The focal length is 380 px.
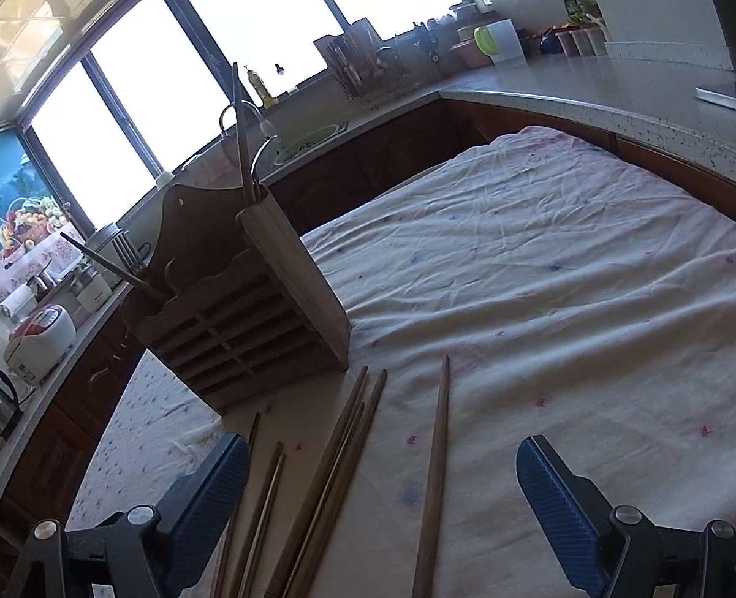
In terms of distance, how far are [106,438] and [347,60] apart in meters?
1.54

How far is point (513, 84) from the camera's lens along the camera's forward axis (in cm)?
66.1

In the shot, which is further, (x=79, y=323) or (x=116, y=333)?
(x=79, y=323)

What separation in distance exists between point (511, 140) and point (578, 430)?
1.556ft

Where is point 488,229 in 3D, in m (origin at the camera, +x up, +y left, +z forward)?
(0.067, -0.113, 0.340)

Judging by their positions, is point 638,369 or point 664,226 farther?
point 664,226

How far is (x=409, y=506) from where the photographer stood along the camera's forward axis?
6.64 inches

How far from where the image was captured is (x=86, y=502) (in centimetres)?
32.2

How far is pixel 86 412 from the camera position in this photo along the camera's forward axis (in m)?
0.95

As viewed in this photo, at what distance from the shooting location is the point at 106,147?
69.87 inches

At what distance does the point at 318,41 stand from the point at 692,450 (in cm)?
180.2

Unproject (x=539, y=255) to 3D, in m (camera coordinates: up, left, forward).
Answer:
(0.036, -0.133, 0.273)

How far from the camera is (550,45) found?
0.94 meters

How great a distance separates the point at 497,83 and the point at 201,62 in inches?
66.12

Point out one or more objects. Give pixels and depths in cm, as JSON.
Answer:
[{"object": "single chopstick", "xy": [431, 502], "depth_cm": 16.4}]

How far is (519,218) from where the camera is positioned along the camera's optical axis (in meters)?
0.33

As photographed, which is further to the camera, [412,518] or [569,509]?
[412,518]

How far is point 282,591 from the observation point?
15.1 cm
